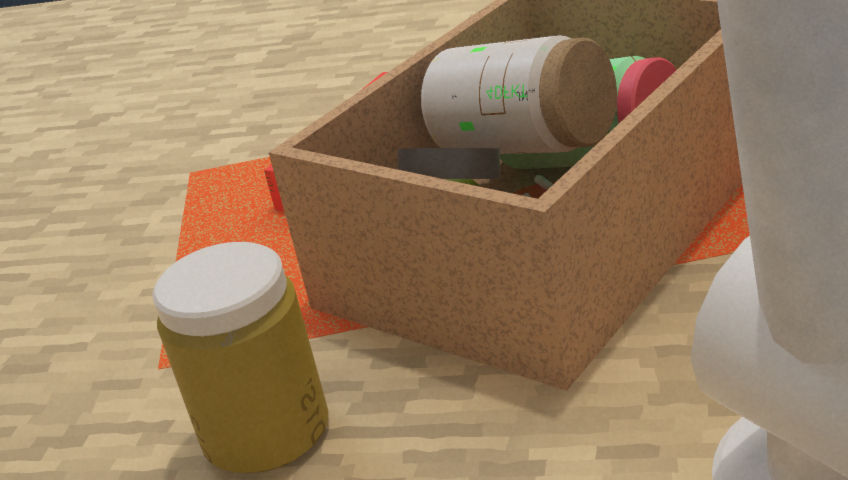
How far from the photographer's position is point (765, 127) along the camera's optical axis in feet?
1.19

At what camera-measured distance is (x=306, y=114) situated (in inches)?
39.67

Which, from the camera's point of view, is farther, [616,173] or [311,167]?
[311,167]

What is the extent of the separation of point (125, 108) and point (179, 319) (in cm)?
60.2

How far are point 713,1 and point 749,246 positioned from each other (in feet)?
1.15

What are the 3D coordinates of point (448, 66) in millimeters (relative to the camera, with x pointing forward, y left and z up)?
(731, -17, 118)

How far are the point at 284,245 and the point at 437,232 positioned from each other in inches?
8.89

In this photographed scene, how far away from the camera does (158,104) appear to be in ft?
3.57

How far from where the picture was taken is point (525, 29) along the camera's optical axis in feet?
2.81

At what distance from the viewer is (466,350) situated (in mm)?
653

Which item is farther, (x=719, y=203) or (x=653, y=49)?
(x=653, y=49)

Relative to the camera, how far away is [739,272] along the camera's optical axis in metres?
0.45

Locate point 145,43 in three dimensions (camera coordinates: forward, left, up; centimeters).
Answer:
(125.6, 32.5, 22.9)

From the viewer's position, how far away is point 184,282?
1.871 feet

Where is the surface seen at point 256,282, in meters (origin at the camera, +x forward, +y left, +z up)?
(0.559, 0.087, -0.022)

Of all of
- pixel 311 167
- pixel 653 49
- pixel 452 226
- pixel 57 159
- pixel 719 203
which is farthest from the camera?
pixel 57 159

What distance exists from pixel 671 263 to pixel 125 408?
0.36 m

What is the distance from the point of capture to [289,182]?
672 millimetres

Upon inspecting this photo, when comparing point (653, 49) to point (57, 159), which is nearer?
point (653, 49)

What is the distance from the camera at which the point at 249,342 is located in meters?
0.55

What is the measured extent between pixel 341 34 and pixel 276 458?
67.6 cm

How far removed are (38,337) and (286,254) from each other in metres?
0.18

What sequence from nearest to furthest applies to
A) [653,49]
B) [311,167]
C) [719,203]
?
[311,167]
[719,203]
[653,49]
